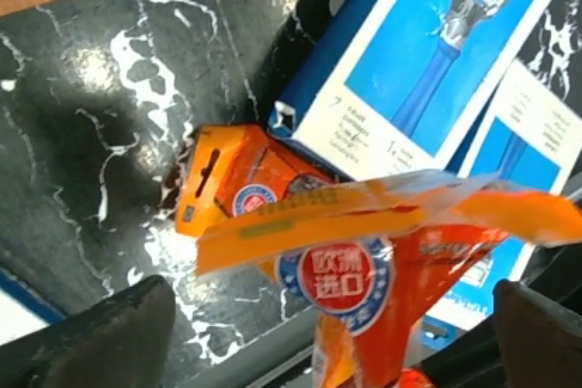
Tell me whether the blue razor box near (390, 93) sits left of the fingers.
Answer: No
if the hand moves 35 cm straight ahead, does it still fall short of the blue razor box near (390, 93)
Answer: No
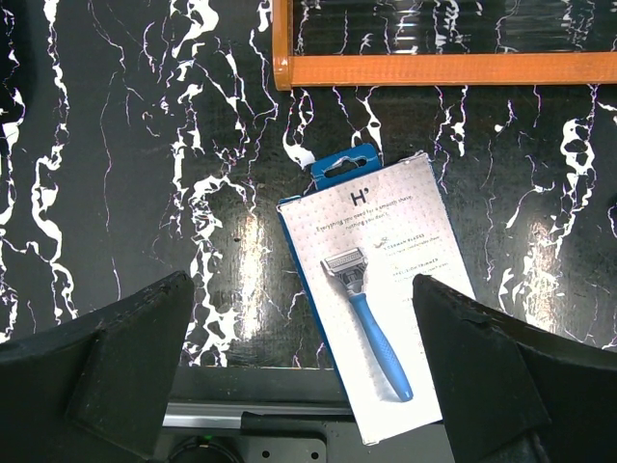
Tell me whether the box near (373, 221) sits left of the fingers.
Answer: No
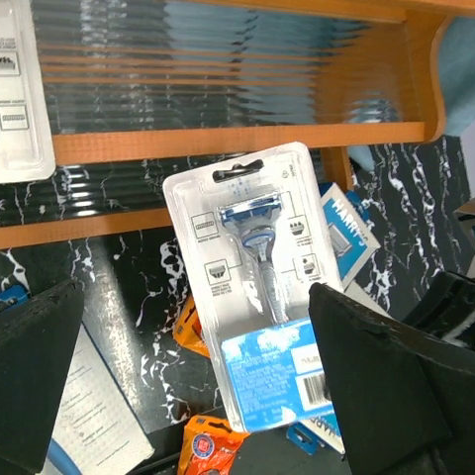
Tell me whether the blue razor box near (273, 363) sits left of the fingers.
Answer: No
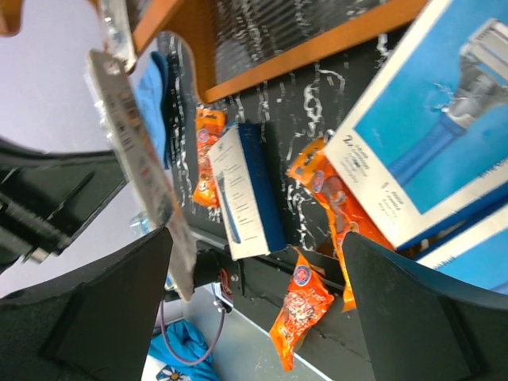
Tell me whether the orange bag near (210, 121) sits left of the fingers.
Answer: Yes
